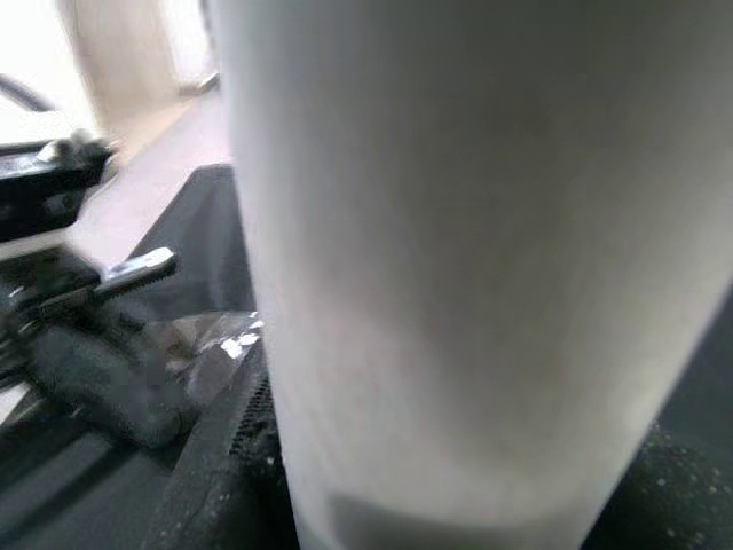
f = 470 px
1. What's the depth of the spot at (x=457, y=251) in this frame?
Around 4.5 centimeters.
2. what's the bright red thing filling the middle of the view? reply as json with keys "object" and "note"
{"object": "a smooth, plain tapered thing", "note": "it's not bright red, it's whitish grey"}
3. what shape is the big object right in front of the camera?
it looks like a rounded column that gets narrower toward the bottom.
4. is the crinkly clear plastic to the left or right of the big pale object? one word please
left
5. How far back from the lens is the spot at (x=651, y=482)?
It's roughly 6.2 centimeters from the lens.
